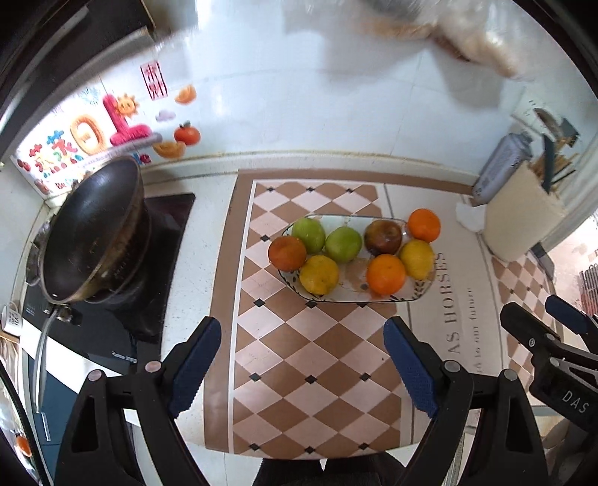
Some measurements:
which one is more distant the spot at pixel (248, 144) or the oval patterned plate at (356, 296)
The spot at pixel (248, 144)
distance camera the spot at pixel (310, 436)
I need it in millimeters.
Approx. 252mm
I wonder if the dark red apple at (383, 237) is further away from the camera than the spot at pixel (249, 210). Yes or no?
No
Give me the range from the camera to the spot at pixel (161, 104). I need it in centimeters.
Approx. 33.6cm
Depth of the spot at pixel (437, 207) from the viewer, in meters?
Approx. 0.456m
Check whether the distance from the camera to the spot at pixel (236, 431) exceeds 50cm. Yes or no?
No
